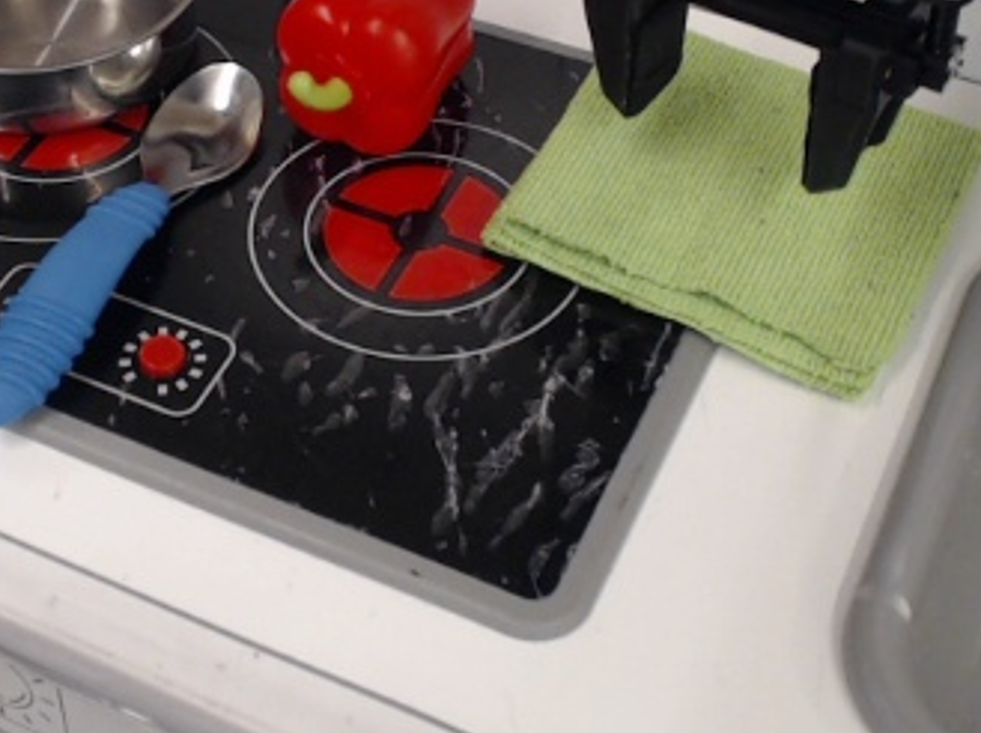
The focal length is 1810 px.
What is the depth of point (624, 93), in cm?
47.6
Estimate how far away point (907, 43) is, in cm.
41.7
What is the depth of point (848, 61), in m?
0.417
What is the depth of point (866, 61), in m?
0.414
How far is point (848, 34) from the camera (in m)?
0.422
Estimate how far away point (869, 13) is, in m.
0.416
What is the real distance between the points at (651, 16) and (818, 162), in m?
0.057
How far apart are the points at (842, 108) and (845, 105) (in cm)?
0.1
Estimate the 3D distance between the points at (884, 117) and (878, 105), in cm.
3.1
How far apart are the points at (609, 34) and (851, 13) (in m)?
0.063
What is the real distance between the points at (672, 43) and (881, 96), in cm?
7.4
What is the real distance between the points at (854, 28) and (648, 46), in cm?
6.6
